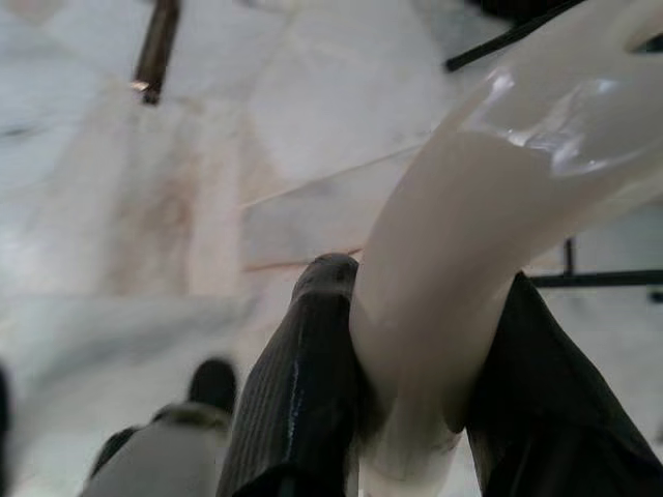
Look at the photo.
Input: Say the depth of pixel (x=186, y=213). Measure in centimeters.
Output: ~66.4 cm
Input: which one is more distant the dustpan handle at (x=487, y=218) or pixel (x=239, y=344)
Output: pixel (x=239, y=344)
Input: Let me know the depth of pixel (x=117, y=287). Measure in centimeters.
Output: ~62.5 cm
Input: How far does the camera sit from pixel (x=435, y=410), in centimeters?
Output: ~6.6 cm
Input: Depth of pixel (x=514, y=182) from the viewer, in centimeters?
Output: ~7.0 cm
Input: At what distance from the camera does pixel (x=153, y=198) appear, in centimeters?
Output: ~65.8 cm
